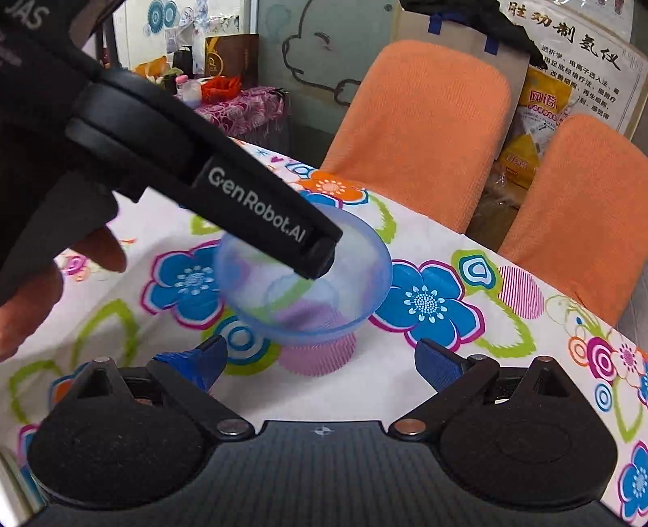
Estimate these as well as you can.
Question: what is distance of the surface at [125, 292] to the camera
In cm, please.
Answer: Its depth is about 18.6 centimeters.

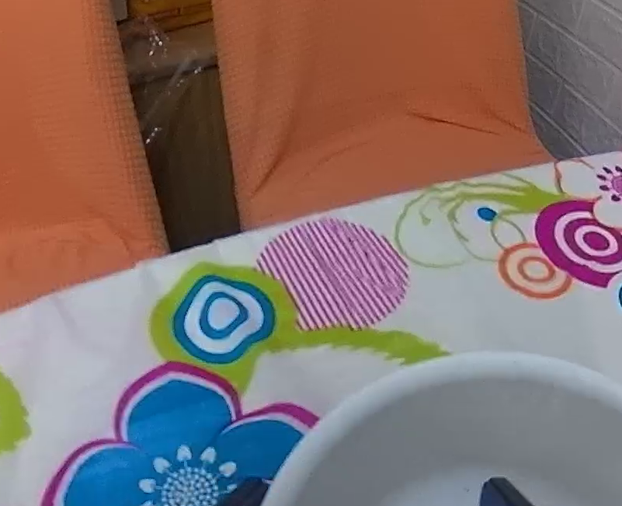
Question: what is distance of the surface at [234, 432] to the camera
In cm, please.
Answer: Its depth is about 17.1 centimeters.

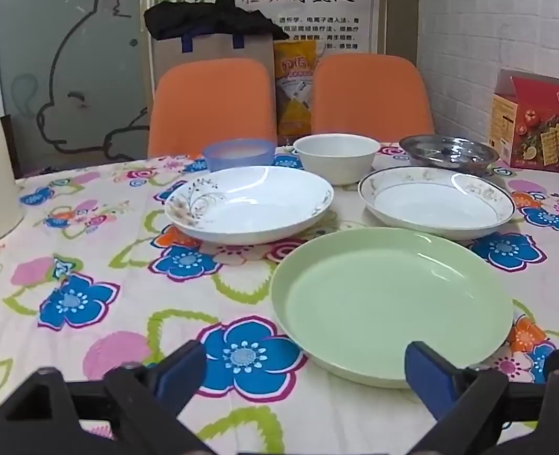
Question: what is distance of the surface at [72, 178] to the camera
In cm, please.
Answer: Its depth is about 61.8 centimeters.

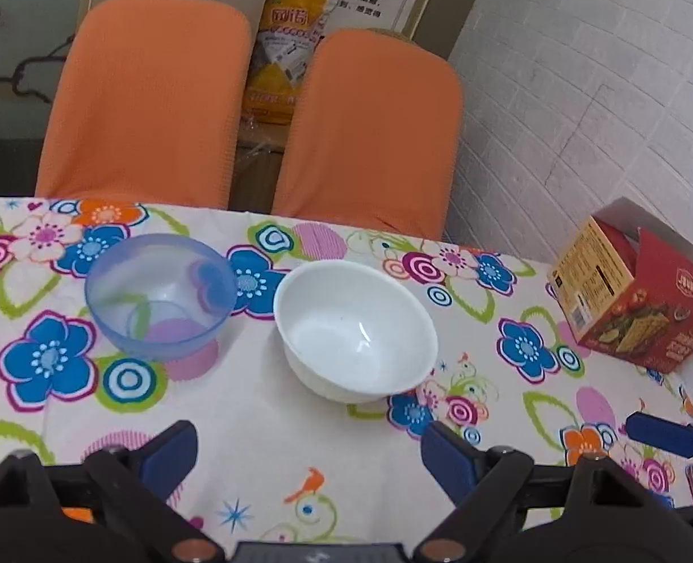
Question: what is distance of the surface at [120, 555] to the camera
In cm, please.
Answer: Its depth is about 4.8 centimeters.

